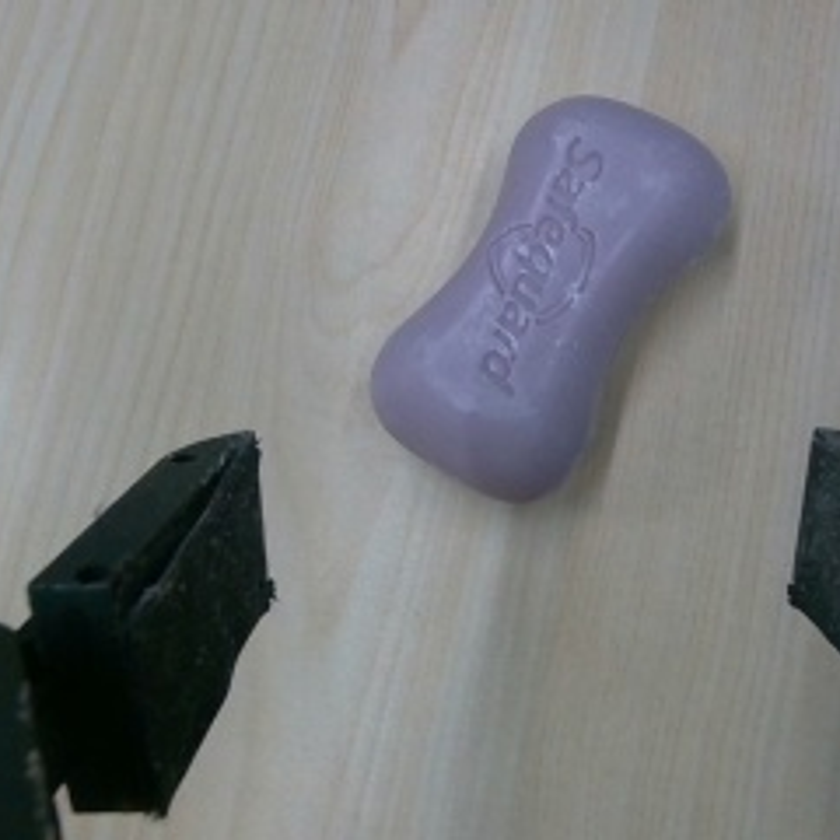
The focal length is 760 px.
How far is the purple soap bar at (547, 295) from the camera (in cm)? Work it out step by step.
True size ≈ 8.8 cm
Edge pixels: (440, 468), (656, 120)
Size in the image = √((656 − 440)² + (468 − 120)²) = 410 px
Depth = focal length × true size ÷ size in the image = 760 × 8.8 ÷ 410 = 16.3 cm
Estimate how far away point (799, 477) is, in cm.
17.2
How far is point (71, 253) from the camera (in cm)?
21.7
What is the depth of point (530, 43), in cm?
20.8
